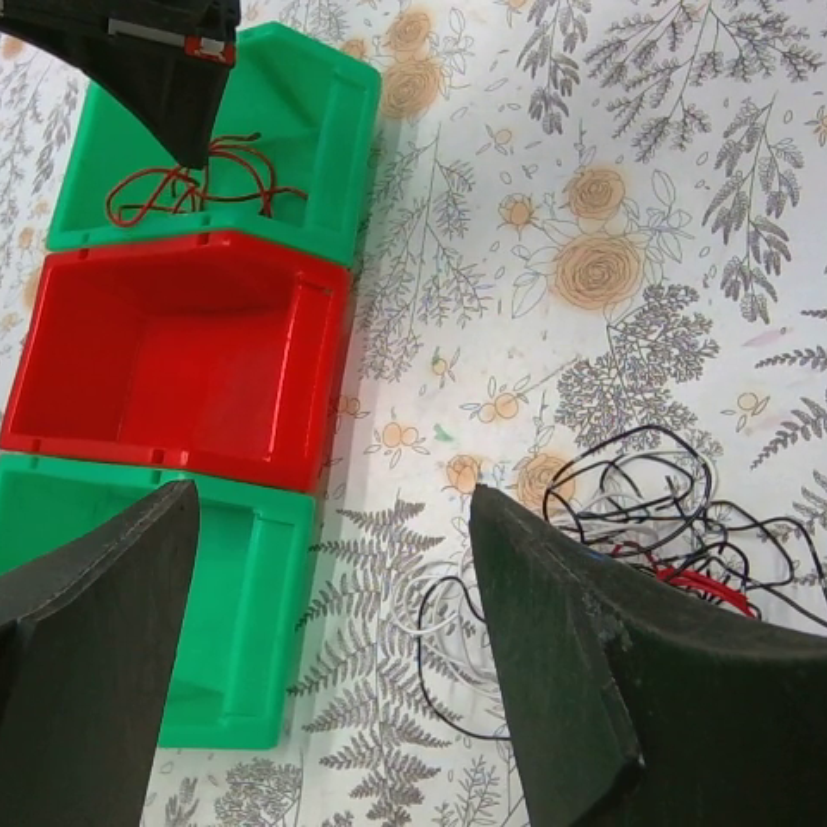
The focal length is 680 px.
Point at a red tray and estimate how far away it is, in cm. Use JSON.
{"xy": [190, 352], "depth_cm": 43.2}
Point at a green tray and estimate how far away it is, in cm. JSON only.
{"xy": [236, 650], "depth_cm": 31.5}
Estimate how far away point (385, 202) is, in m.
0.392
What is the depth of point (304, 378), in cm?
34.2
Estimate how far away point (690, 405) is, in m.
0.291
